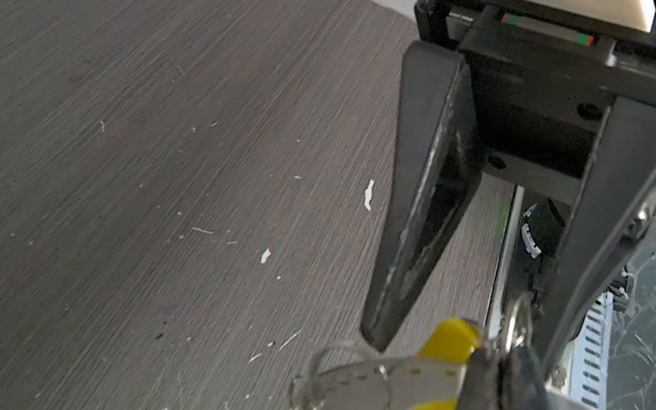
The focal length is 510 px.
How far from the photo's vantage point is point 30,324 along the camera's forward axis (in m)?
0.467

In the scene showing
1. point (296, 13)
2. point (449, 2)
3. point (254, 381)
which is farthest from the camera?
point (296, 13)

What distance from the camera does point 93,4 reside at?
62.6cm

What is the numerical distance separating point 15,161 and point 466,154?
18.12 inches

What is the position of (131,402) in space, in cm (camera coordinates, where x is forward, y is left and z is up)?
(44.8, 12.2, -11.9)

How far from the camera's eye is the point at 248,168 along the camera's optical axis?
55.0 cm

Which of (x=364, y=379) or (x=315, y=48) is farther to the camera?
(x=315, y=48)

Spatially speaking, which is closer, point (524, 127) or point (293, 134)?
point (524, 127)

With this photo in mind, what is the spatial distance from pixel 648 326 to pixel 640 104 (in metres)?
0.486

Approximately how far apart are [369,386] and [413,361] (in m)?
0.014

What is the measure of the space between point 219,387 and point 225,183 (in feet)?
0.547

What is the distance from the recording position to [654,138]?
0.116 metres

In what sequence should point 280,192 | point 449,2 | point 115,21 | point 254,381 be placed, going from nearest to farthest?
point 449,2
point 254,381
point 280,192
point 115,21

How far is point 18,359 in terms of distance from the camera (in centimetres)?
45.6

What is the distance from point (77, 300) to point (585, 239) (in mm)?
429

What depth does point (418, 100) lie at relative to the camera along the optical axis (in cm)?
14.6

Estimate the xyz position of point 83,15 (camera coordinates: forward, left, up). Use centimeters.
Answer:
(61.7, 24.4, 19.3)

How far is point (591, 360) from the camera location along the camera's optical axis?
484 mm

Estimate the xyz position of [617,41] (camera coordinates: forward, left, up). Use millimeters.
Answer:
(130, -84, 44)

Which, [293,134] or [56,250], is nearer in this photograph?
[56,250]

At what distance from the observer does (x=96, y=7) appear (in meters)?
0.625

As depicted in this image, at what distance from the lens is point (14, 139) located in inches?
21.15

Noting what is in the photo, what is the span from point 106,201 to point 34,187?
0.169 ft
